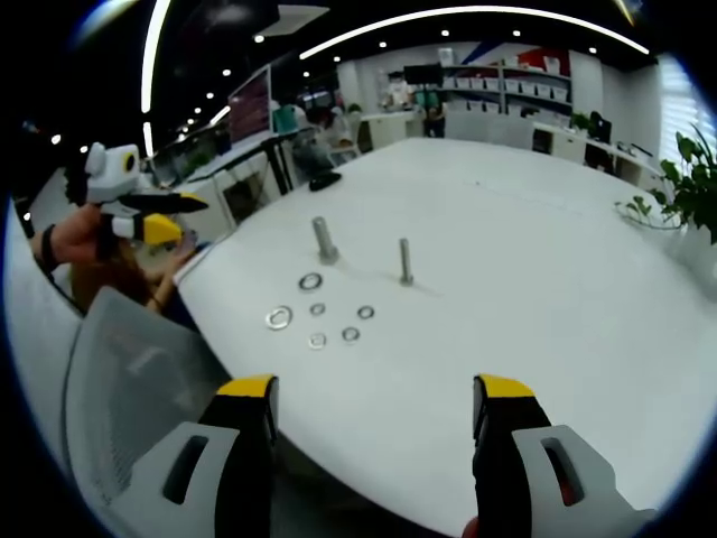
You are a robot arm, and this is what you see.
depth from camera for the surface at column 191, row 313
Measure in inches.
About 12.5 inches.

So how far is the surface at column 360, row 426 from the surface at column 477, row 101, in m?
They're about 4.818 metres apart.

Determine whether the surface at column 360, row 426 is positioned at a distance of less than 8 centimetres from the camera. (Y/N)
N

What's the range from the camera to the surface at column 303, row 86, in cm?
I'd estimate 325.0 centimetres.

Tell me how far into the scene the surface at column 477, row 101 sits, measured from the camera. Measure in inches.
Roughly 122.3 inches.

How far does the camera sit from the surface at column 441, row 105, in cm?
About 289.1 centimetres.

